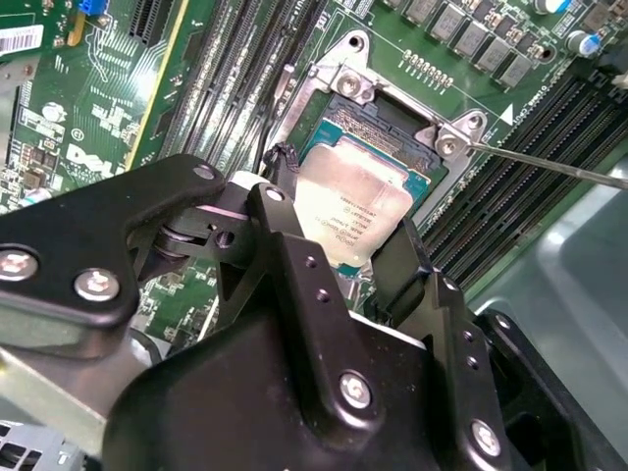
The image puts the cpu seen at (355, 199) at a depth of fourteen centimetres.
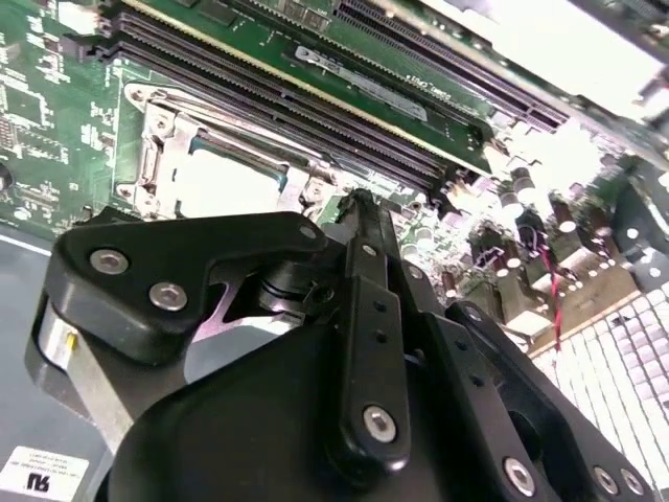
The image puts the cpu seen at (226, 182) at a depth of eighteen centimetres.
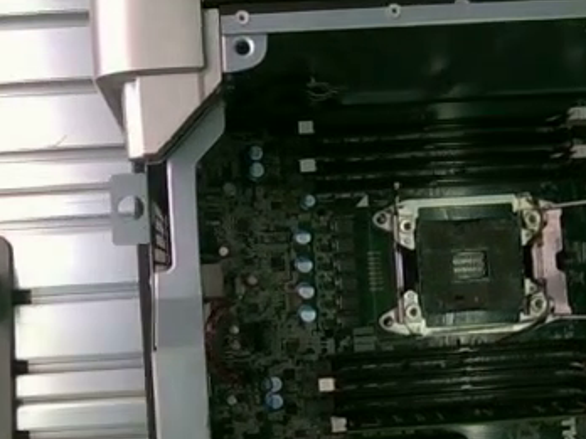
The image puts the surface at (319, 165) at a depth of thirty-seven centimetres.
